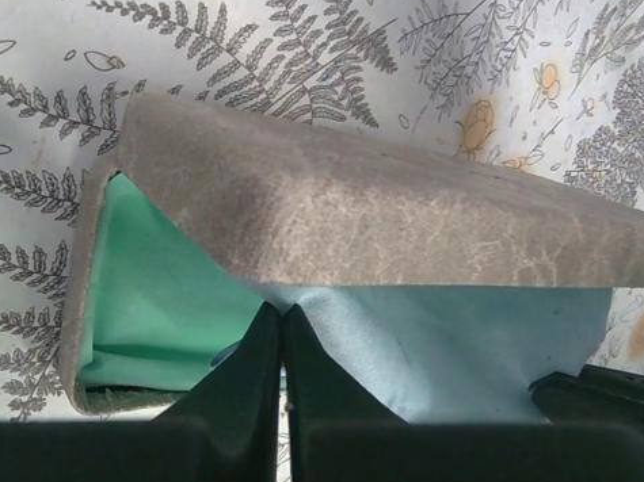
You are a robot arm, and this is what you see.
How far into the scene is pixel (175, 2), counting from the camera, in cm? A rough figure will do. Tell me briefly. -> Close to 14 cm.
dist pixel (210, 198) to pixel (567, 201), in cm? A rough figure will do. Tell me briefly. -> 10 cm
Determine whether pixel (183, 186) is located at a distance greater than 5.7 cm from the camera. Write 1 for yes and 0 for no. -> 1
camera to pixel (567, 201) distance pls
[cm] A rough figure will do. Tell me briefly. -> About 15 cm.
